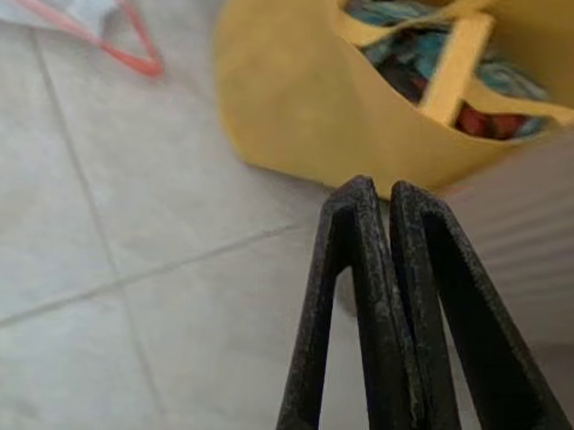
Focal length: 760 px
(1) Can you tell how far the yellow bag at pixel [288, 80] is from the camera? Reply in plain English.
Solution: 0.687m or so.
